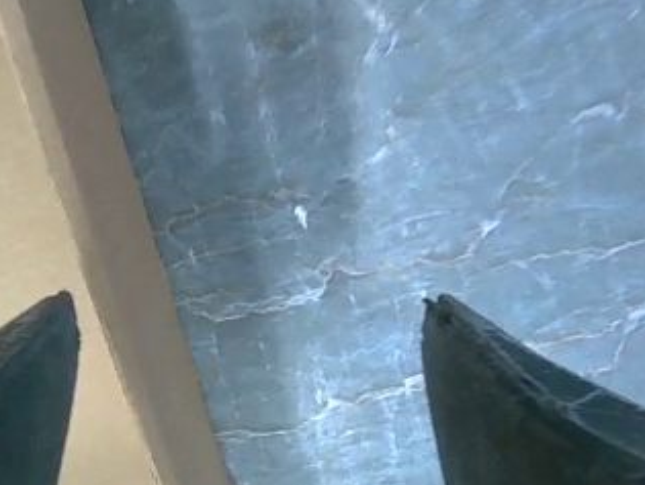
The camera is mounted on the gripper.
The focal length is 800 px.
| farther from lens, the surface at column 392, row 483 or the surface at column 496, row 402 | surface at column 392, row 483 |
| farther from lens, the surface at column 50, row 307 or the surface at column 175, row 346 | surface at column 175, row 346 |
| sensor-to-surface at column 345, row 148 distance (centimetres) | 22 |
